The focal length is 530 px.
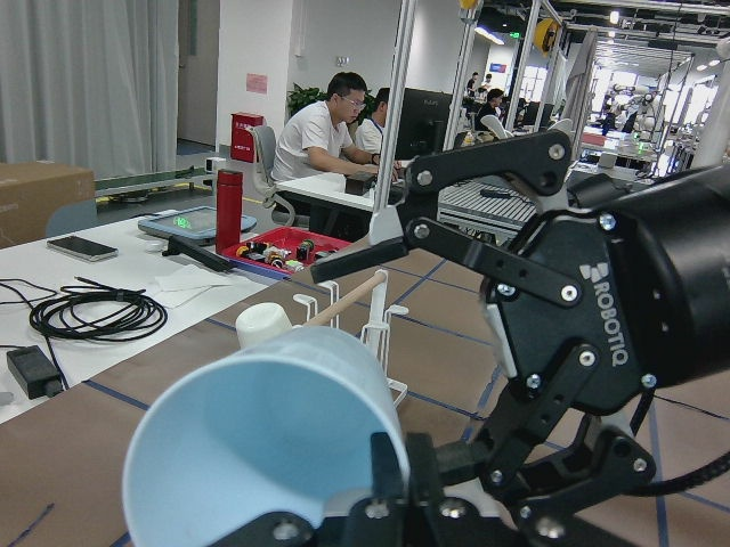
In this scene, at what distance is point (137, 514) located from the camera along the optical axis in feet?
0.484

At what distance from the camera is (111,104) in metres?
3.984

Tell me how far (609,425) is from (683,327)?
54 mm

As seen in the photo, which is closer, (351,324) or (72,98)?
(351,324)

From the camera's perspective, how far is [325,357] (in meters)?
0.161

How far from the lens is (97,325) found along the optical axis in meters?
0.977

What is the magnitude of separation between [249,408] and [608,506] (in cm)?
57.7

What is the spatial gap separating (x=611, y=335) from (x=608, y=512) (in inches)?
20.46

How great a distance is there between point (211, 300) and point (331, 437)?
995 millimetres

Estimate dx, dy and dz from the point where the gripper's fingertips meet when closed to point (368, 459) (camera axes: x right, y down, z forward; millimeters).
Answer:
(-12, 12, 40)

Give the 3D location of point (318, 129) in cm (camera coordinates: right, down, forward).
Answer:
(-26.0, -77.8, 280.7)

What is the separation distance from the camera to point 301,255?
55.54 inches

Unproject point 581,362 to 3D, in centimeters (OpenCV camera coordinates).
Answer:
(7.9, 3.2, 19.6)

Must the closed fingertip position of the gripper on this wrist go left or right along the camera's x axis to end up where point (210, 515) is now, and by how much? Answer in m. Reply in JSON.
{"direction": "left", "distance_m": 0.064}

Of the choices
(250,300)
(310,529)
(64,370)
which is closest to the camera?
(310,529)

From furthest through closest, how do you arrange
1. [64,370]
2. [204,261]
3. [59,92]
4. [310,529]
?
[59,92], [204,261], [64,370], [310,529]

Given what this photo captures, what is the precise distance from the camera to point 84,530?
494 mm

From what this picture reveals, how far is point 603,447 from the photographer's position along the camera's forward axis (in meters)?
0.207

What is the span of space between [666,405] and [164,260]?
1122 mm

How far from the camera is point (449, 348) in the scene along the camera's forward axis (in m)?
0.934

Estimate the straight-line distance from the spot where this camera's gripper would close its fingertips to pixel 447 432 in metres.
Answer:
0.579

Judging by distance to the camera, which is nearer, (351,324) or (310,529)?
(310,529)

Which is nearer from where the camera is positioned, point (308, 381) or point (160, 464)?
point (160, 464)

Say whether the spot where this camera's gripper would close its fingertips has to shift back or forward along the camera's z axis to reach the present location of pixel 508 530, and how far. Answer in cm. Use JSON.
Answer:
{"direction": "back", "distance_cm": 4.6}

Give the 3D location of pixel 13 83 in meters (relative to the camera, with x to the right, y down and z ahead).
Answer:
(-2.249, -1.220, 3.336)

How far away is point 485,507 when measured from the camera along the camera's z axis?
20.2 centimetres

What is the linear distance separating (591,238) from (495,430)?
0.085 meters
